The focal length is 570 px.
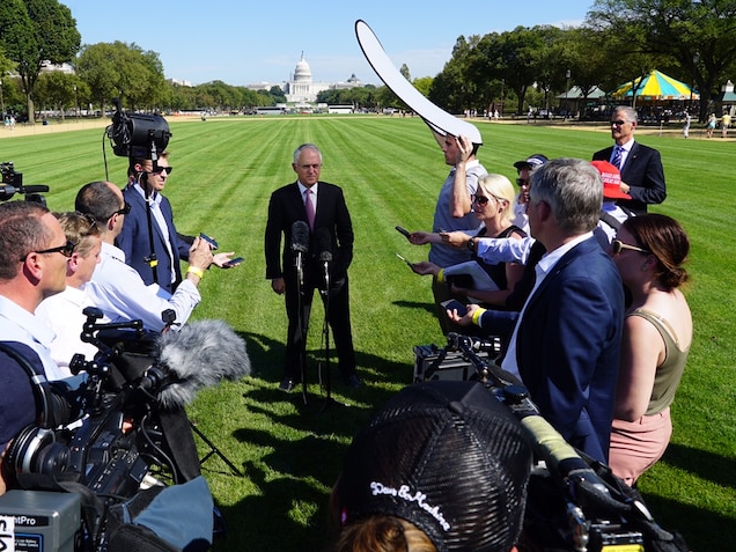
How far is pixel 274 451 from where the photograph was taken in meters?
4.87

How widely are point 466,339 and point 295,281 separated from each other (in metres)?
3.40

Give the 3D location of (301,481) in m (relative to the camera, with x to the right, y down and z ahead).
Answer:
(-0.53, 1.63, 4.50)

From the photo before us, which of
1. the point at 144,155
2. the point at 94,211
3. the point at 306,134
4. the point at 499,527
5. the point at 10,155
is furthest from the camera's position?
the point at 306,134

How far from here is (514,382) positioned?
2162mm

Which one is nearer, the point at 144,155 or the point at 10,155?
the point at 144,155

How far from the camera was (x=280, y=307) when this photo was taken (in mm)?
8660

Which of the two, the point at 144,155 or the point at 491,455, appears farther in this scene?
the point at 144,155

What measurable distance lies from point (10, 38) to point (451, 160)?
8532 centimetres

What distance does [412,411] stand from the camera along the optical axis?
129 centimetres

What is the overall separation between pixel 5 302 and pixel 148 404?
0.92 meters

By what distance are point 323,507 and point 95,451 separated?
93.8 inches

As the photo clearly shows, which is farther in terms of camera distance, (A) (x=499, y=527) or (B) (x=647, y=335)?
(B) (x=647, y=335)

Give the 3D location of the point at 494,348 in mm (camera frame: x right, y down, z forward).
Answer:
(587, 341, 2745)

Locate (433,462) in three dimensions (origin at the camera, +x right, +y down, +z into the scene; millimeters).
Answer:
(134, 388, 1209)

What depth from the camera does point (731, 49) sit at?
54292 mm

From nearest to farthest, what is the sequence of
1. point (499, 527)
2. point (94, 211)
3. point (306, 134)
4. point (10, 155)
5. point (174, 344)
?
1. point (499, 527)
2. point (174, 344)
3. point (94, 211)
4. point (10, 155)
5. point (306, 134)

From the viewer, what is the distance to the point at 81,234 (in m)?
3.28

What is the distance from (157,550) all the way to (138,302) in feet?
6.18

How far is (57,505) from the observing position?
161 centimetres

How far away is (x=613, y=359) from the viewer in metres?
2.71

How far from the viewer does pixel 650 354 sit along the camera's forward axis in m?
3.10

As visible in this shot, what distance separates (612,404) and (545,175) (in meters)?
1.12
